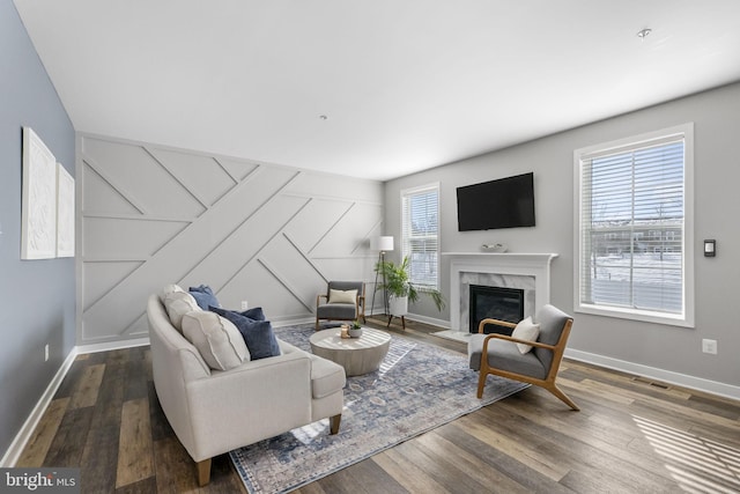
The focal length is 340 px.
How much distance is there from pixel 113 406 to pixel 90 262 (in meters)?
2.20

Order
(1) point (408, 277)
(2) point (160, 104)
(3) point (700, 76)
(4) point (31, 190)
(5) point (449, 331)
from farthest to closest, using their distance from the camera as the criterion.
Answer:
(1) point (408, 277) → (5) point (449, 331) → (2) point (160, 104) → (3) point (700, 76) → (4) point (31, 190)

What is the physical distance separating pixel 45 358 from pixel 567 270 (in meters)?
5.06

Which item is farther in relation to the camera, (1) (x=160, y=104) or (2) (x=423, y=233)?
(2) (x=423, y=233)

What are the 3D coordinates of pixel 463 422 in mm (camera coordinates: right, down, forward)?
(666, 1258, 2463)

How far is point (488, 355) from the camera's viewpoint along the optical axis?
2896 millimetres

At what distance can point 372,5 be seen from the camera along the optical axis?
2.00m

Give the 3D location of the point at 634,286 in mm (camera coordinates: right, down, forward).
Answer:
(2733, 407, 3559)

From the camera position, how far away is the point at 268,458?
2.02 m

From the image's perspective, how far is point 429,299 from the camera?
581 cm

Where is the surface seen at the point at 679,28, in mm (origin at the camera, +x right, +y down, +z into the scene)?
(1966, -1389, 2188)

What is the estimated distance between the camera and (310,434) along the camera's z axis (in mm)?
2283

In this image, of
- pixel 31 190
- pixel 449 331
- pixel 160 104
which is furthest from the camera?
pixel 449 331

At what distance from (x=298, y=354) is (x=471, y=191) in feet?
12.5

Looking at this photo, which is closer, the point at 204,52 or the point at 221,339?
the point at 221,339

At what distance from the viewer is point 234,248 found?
504cm

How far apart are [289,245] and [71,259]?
2.68 metres

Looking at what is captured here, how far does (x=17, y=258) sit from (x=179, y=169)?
280 centimetres

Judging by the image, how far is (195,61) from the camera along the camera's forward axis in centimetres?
259

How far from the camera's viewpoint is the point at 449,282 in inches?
216

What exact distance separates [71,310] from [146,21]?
3.26 meters

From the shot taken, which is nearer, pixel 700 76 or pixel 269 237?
pixel 700 76

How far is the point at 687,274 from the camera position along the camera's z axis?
3146 millimetres
